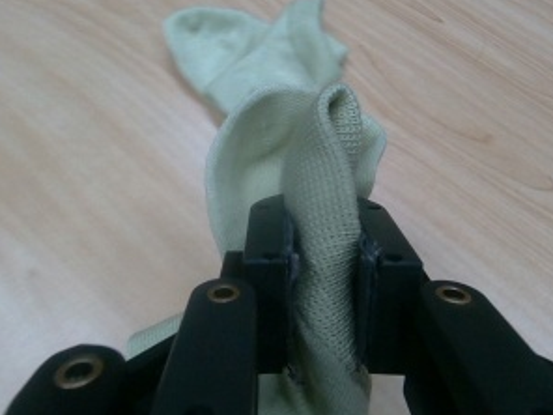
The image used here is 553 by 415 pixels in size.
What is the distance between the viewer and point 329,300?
0.08m

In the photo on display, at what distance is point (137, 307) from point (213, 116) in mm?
111

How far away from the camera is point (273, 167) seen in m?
0.11

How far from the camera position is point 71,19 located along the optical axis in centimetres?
25.8

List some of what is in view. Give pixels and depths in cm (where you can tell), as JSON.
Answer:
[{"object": "tabletop", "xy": [19, 176], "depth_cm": 21.0}, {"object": "pale green sock", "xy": [290, 129]}]

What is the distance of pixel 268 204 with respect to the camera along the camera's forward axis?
98 millimetres

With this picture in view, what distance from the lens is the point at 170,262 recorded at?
0.19m

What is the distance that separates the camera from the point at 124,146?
0.723ft

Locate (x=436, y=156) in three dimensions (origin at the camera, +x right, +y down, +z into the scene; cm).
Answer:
(8.9, -2.9, 22.7)

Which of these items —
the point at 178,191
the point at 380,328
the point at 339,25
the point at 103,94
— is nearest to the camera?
the point at 380,328

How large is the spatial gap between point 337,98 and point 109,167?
0.526 feet

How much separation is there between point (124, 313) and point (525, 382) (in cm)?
16.9

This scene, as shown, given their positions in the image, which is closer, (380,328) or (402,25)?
(380,328)

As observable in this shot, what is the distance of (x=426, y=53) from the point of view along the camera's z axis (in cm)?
26.0

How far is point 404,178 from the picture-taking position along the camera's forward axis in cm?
22.1

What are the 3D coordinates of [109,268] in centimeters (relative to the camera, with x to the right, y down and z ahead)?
(-8.0, 2.9, 19.2)

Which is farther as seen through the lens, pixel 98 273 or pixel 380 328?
pixel 98 273

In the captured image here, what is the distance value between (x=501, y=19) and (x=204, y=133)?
0.714 ft
